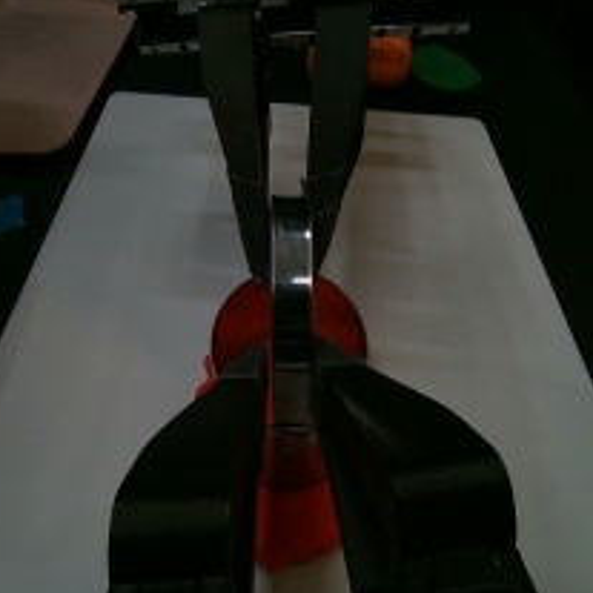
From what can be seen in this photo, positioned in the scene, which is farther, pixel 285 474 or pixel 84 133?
pixel 84 133

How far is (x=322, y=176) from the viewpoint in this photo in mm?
161

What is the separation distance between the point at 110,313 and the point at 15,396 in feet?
0.154

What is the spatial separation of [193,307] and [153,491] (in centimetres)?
14.4

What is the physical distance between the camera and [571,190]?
11.21 inches

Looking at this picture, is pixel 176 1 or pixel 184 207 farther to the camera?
pixel 184 207

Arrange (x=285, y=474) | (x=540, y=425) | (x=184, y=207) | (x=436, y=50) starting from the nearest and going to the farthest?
(x=285, y=474)
(x=540, y=425)
(x=184, y=207)
(x=436, y=50)

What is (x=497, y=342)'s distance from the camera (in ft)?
0.704

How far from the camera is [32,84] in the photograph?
12.08 inches

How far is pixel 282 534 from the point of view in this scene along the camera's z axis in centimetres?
15.1

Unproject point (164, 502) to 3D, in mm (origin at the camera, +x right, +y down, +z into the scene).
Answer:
(-21, 25, 71)

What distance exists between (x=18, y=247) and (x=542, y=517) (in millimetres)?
256

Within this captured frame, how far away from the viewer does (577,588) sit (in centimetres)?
15.8

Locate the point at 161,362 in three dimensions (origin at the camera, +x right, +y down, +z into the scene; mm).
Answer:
(-59, 22, 195)

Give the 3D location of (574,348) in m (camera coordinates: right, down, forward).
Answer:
(0.131, 0.018, 0.216)

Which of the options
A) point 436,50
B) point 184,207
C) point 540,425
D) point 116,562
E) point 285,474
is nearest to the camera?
point 116,562

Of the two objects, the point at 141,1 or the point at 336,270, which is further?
the point at 336,270

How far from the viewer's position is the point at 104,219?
0.240 meters

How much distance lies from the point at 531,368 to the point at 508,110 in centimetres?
18.5

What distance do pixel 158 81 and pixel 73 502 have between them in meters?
0.239

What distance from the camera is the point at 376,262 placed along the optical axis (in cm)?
23.8

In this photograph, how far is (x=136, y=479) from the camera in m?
0.075

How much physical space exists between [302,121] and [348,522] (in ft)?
0.764
